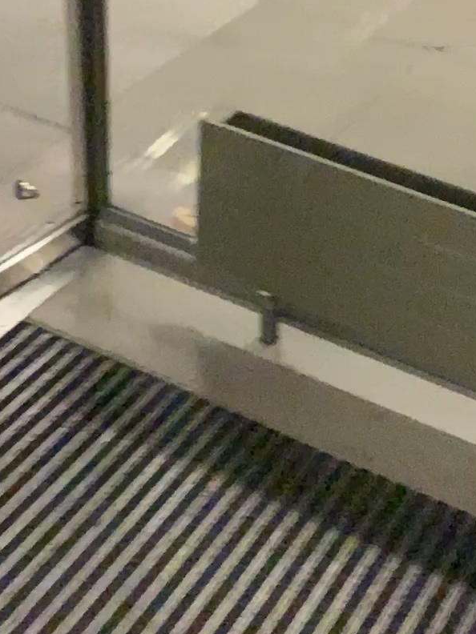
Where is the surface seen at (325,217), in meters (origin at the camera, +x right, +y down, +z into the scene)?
(0.13, -0.15, 1.95)

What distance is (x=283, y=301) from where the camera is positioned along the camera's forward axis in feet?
7.08

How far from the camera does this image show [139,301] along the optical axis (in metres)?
2.25

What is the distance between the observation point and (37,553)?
1810 millimetres

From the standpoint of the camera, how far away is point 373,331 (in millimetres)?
2061

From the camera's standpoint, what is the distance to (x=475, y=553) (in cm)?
183

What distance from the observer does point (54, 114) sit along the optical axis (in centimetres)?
277

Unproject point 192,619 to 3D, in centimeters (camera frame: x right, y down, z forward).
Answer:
(-6, 40, 173)

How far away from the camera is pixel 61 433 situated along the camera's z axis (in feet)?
6.56

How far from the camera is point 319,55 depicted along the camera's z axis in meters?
3.04

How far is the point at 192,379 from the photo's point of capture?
2.10 m

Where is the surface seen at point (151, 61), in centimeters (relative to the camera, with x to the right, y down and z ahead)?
(-20, -60, 297)
